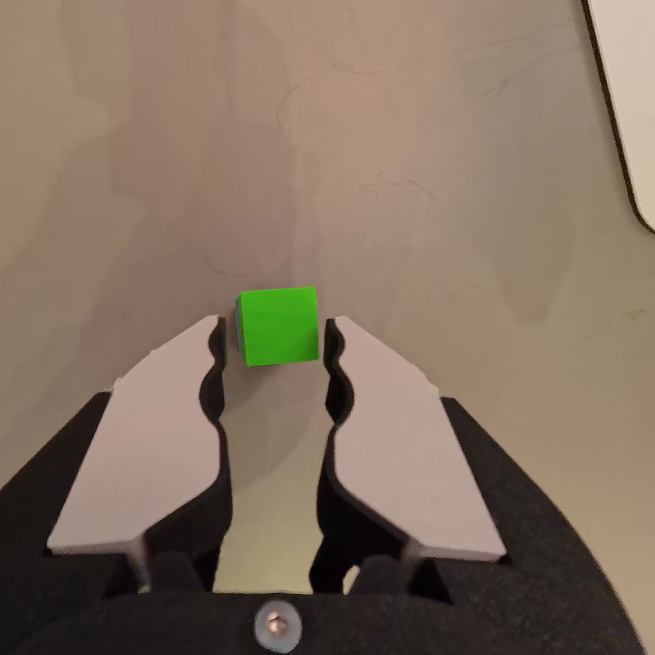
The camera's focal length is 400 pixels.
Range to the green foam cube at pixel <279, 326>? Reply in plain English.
The depth of the green foam cube at pixel <279, 326> is 13.1 centimetres.
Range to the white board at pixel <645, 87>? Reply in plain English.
The depth of the white board at pixel <645, 87> is 24.0 centimetres.
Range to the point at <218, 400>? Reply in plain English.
The depth of the point at <218, 400> is 10.1 centimetres.
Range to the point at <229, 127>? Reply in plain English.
The depth of the point at <229, 127> is 19.8 centimetres.
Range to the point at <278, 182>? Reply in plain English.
The depth of the point at <278, 182> is 20.4 centimetres.
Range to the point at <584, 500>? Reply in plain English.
The depth of the point at <584, 500> is 24.4 centimetres.
